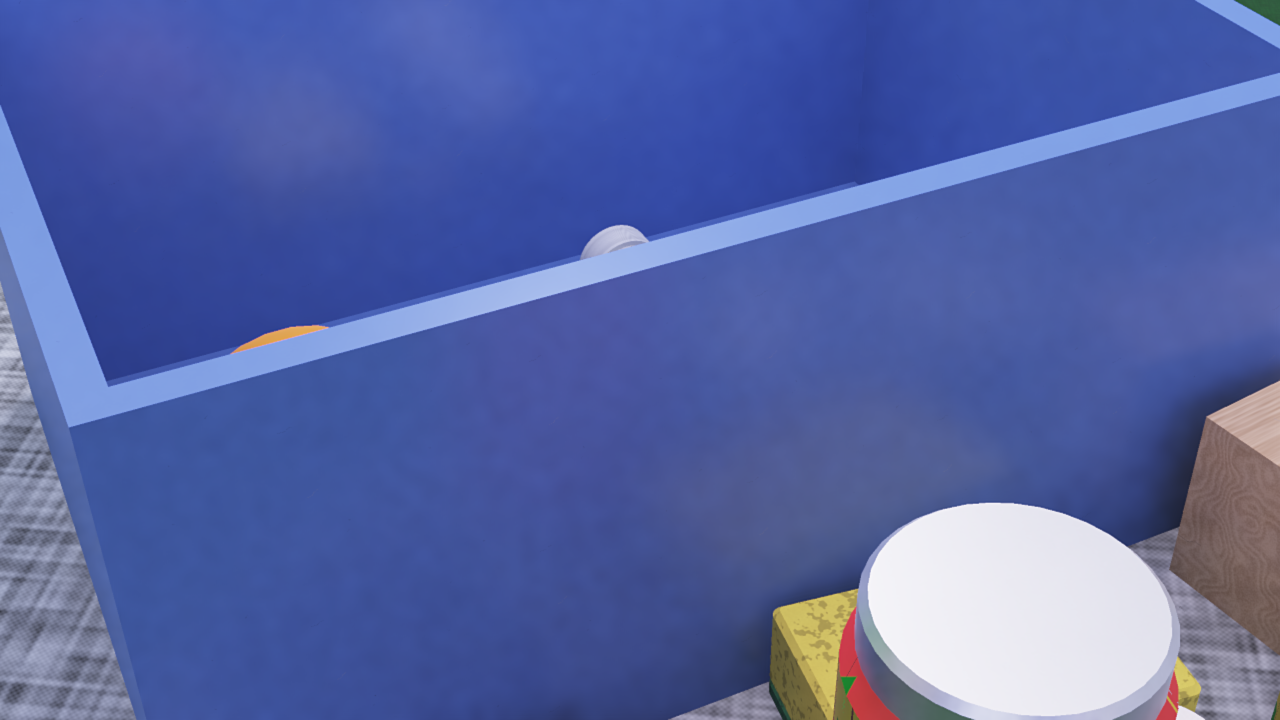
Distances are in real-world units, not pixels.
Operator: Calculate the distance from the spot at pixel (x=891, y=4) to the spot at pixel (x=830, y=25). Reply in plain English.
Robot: Estimated: 28 mm.
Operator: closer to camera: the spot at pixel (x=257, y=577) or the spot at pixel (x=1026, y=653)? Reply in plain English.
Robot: The spot at pixel (x=1026, y=653) sits closer.
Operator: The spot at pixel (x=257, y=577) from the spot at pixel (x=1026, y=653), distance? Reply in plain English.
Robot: They're about 192 mm apart.
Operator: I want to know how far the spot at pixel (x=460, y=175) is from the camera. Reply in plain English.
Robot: Maybe 689 mm.
